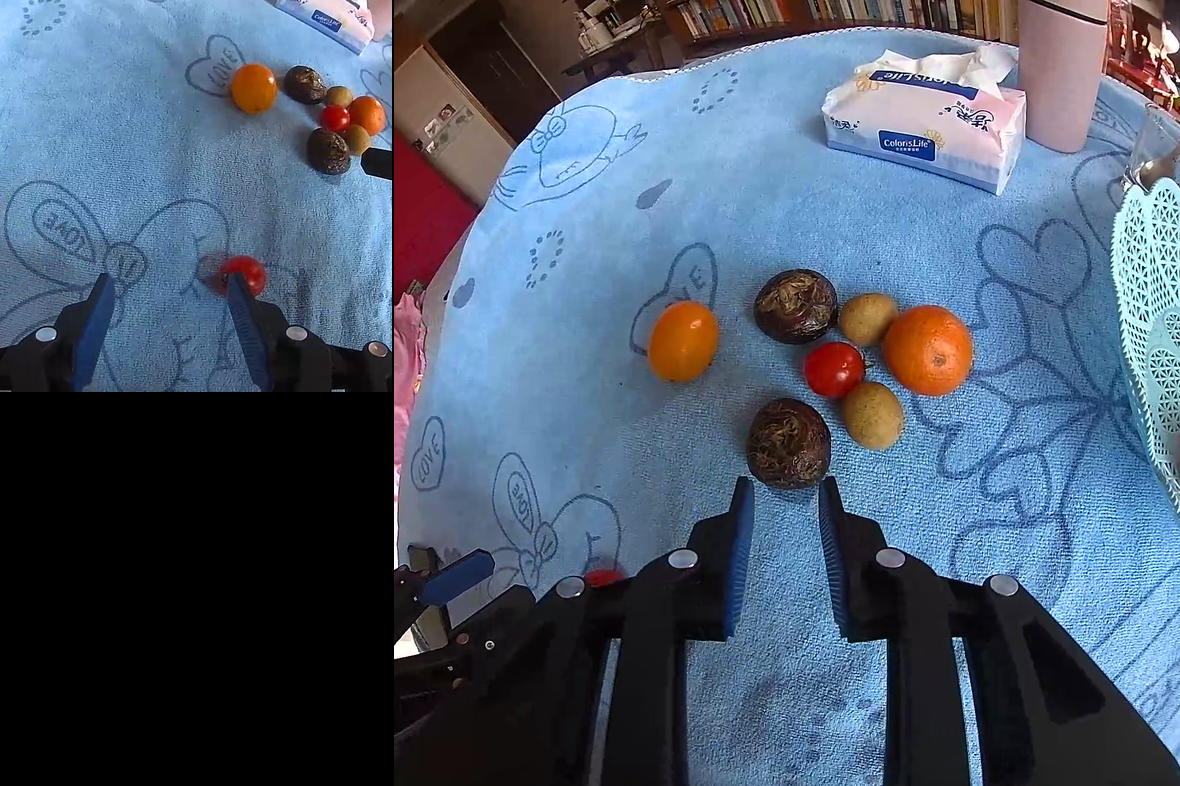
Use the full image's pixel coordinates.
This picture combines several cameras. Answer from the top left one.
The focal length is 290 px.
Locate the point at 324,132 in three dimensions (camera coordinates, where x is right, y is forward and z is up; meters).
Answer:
(0.104, 0.210, 0.051)

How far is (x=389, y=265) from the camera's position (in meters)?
0.202

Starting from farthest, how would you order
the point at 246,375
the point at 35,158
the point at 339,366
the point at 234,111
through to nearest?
1. the point at 234,111
2. the point at 35,158
3. the point at 246,375
4. the point at 339,366

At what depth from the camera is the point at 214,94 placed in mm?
221

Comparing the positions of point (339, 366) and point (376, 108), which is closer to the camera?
point (339, 366)

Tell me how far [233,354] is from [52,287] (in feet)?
0.383

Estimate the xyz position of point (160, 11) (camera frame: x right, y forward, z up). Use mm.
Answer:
(-32, 246, 190)

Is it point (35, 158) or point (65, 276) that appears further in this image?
point (35, 158)

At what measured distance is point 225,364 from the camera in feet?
0.494

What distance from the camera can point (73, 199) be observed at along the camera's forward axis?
17.0cm

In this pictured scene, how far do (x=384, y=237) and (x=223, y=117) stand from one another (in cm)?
17.5

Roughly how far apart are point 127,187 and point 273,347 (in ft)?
0.446

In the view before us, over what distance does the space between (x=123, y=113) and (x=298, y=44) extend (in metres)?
0.213

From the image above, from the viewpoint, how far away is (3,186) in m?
0.160

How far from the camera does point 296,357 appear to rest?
7.0cm

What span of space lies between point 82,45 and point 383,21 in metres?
0.417

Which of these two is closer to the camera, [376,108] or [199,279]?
[199,279]

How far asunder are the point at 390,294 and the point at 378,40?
0.381m

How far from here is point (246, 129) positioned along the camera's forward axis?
21.6cm

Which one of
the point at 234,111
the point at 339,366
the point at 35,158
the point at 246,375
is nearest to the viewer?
the point at 339,366

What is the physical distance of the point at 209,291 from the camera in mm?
167

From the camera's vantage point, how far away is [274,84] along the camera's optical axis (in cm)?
20.7

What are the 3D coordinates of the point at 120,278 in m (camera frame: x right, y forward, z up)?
(-0.044, 0.158, -0.048)
